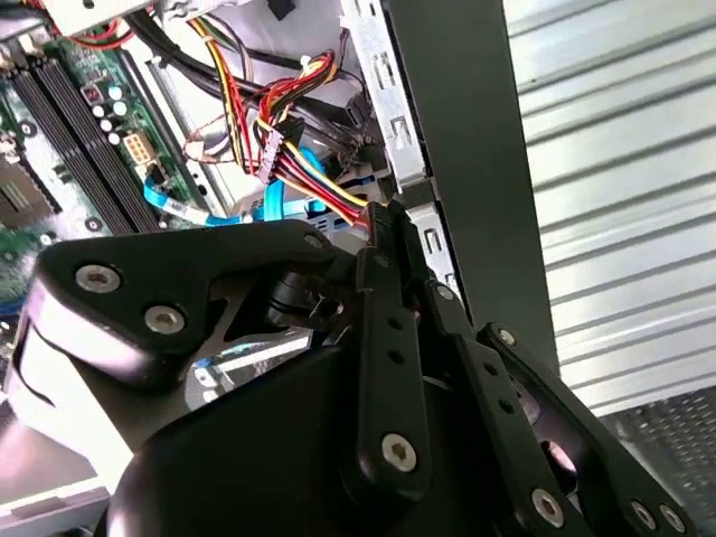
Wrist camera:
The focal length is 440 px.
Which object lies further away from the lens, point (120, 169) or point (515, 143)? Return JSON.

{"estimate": "point (120, 169)"}

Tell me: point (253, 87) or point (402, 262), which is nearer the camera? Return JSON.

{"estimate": "point (402, 262)"}

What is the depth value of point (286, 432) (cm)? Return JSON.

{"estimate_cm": 7}

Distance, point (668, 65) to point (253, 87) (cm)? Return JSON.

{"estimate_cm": 29}

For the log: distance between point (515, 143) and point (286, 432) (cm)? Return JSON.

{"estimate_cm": 13}

